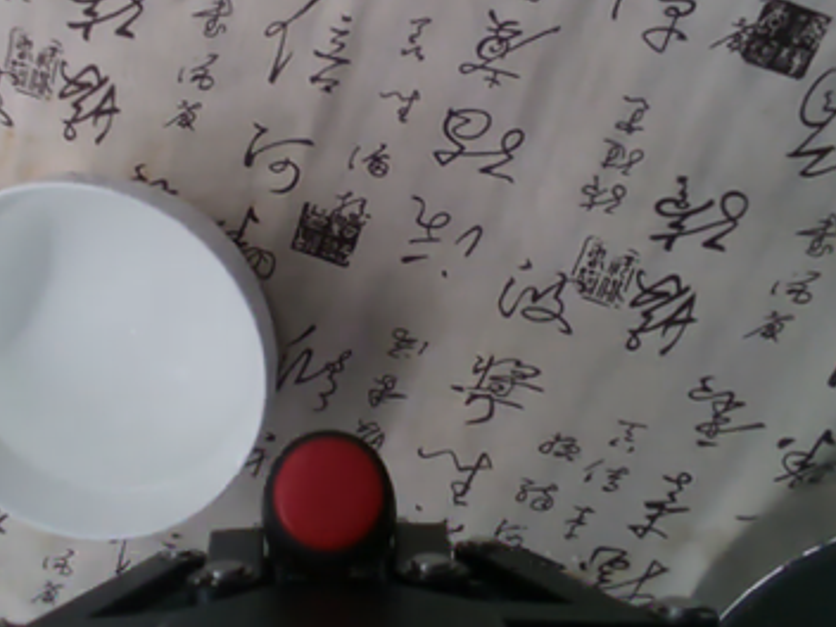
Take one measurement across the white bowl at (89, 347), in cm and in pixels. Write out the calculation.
Real size ≈ 18.4 cm
Edge pixels: (86, 181), (86, 537)
Size in the image = 537 − 181 = 356 px
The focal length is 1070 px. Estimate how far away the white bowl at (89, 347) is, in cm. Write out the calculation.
Distance = focal length × real size ÷ size in the image = 1070 × 18.4 ÷ 356 = 55.3 cm
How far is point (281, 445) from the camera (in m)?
0.588
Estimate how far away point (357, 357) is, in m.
0.564
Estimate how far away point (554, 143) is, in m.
0.513
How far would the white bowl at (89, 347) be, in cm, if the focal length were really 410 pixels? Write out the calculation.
Distance = focal length × real size ÷ size in the image = 410 × 18.4 ÷ 356 = 21.2 cm
